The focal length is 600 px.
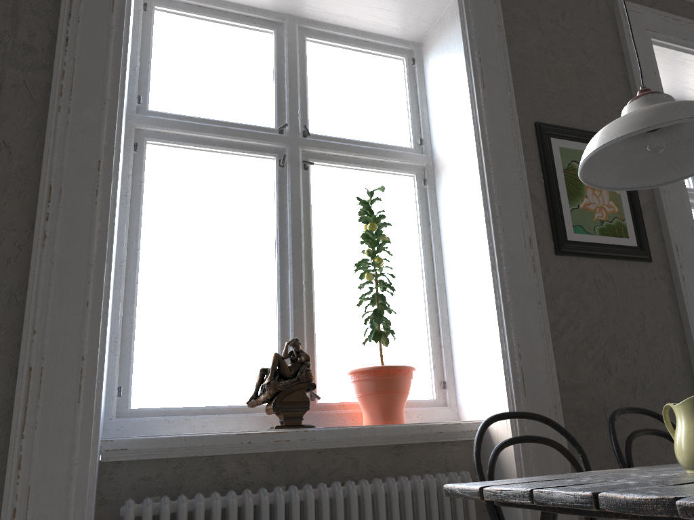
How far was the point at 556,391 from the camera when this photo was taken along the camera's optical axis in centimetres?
223

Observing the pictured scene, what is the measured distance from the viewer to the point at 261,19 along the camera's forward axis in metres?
2.75

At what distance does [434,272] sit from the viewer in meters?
2.68

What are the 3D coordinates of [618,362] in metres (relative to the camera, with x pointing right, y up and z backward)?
(0.99, -0.41, -2.42)

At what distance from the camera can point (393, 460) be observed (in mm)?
2170

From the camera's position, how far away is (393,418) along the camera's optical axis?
219 cm

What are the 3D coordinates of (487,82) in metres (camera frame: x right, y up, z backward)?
(0.49, 0.76, -2.58)

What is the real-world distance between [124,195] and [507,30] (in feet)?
6.00

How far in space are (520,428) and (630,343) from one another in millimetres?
690

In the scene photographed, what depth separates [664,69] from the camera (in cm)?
338

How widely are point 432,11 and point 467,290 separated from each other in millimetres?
1342

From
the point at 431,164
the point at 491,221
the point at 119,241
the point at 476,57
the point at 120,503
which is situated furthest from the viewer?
the point at 431,164

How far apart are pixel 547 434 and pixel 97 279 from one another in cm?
160

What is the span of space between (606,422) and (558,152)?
115cm

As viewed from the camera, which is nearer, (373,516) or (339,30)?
(373,516)

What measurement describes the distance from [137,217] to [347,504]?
4.24 feet

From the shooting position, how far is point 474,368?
7.85ft

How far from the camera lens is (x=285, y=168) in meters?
2.56

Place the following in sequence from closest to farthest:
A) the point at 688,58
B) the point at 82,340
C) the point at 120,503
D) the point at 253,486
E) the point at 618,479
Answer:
the point at 618,479
the point at 82,340
the point at 120,503
the point at 253,486
the point at 688,58

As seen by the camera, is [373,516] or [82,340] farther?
[373,516]

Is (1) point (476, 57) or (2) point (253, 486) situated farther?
(1) point (476, 57)

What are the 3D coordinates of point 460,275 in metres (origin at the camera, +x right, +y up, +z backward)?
(0.37, -0.06, -2.53)

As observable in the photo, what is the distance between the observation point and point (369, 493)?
6.54 feet
